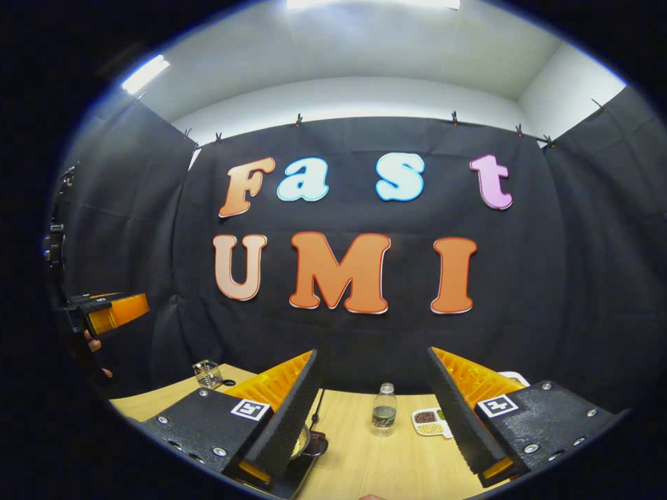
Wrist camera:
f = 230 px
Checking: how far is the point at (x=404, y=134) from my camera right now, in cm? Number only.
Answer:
80.3
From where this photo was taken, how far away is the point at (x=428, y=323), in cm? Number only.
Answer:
67.3
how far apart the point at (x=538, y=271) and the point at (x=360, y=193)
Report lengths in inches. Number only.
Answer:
29.9
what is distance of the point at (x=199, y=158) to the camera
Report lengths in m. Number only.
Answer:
0.960
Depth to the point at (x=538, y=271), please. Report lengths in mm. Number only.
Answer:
598
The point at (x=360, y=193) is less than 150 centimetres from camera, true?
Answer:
yes
